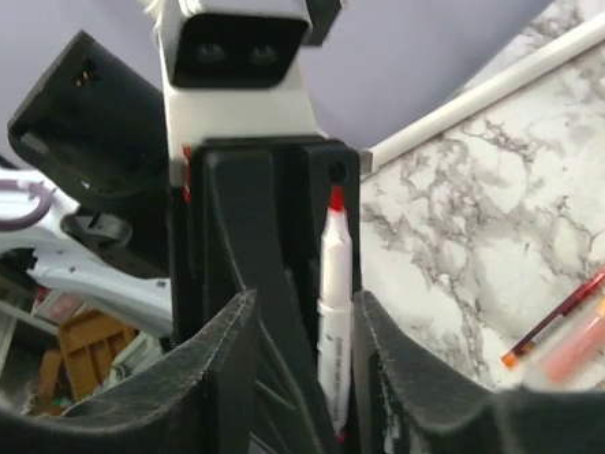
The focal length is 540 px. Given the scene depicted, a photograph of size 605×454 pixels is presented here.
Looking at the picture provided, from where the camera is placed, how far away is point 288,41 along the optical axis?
17.6 cm

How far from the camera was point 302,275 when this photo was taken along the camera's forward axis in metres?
0.19

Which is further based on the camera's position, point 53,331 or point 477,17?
point 53,331

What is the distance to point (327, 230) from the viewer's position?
0.18 meters

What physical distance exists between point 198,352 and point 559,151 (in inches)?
18.90

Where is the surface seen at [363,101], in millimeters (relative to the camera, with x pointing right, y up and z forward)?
(81, 163, 701)

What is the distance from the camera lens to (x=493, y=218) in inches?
19.98

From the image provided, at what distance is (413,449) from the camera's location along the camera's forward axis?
0.197ft

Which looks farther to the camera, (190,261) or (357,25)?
(357,25)

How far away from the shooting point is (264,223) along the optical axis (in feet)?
0.59

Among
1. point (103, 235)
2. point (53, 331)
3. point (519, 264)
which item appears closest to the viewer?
point (103, 235)

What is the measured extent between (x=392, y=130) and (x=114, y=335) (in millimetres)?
1912

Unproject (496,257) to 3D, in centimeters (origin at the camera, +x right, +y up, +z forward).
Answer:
(17.7, -2.8, 47.9)

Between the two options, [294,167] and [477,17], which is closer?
[294,167]

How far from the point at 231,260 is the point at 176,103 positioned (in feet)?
0.20

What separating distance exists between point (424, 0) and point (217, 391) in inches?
25.15

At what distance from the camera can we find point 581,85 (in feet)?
1.70

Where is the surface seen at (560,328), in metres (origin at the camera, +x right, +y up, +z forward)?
(0.198, -0.078, 0.399)

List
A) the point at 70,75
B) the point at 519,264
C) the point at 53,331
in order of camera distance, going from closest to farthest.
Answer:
the point at 70,75, the point at 519,264, the point at 53,331

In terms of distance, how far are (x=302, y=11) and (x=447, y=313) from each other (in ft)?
1.23

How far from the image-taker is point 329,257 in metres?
0.18

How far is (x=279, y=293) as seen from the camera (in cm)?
17.5

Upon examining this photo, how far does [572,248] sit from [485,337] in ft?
0.34
